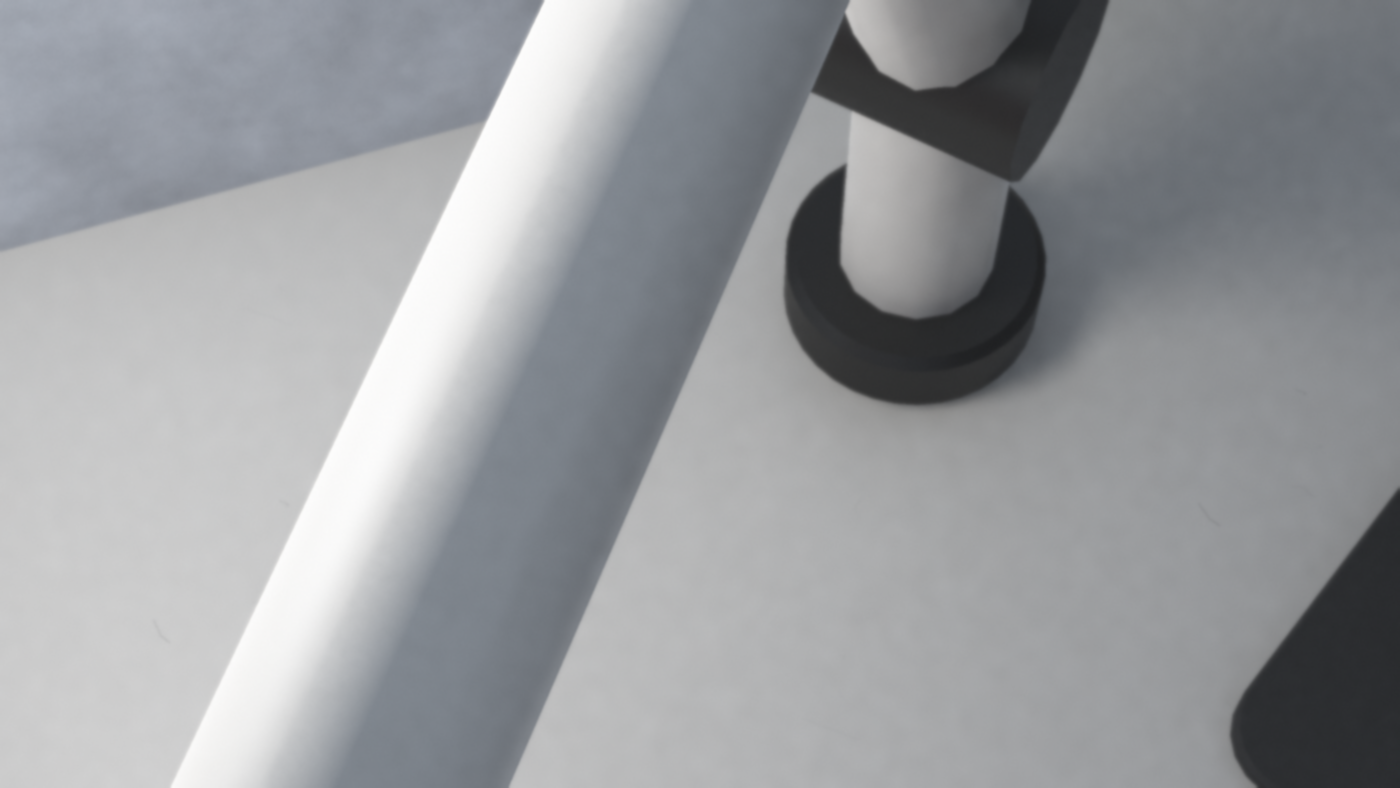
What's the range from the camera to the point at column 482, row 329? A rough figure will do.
about 0.44 metres
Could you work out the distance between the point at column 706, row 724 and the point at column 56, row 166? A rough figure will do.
about 0.33 metres
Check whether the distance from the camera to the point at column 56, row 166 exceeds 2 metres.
no
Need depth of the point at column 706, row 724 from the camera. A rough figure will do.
about 0.84 metres
